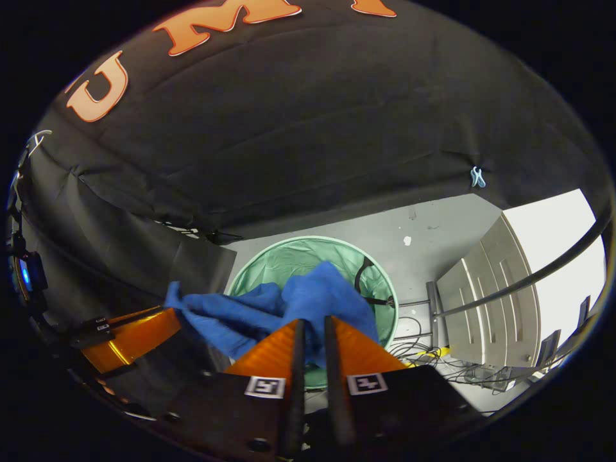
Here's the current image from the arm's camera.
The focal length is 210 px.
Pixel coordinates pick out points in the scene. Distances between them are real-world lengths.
Tell me how far it is between point (376, 178) and point (243, 138). Reply in plain English.
Answer:
It's about 507mm.
how far away is point (467, 223) from point (299, 89)
Reply in plain English.
Answer:
917mm or so.
Which object lies further away from the lens, point (231, 94) or point (243, 138)? Reply in plain English.
Answer:
Point (243, 138) is more distant.
Between point (231, 94) and point (211, 94), how far is it? Reply in plain English.
Answer:
I'd say 54mm.
Tell me how far into the scene point (376, 178) sits, measured from the camera. Reply in plain English.
Answer:
Looks like 738mm.
Estimate the distance between the camera and point (467, 223). Reply in plain English.
Answer:
749mm.
Which sits in front relative to the camera, point (142, 187) or point (299, 89)? Reply in plain English.
Answer:
Point (299, 89) is closest.
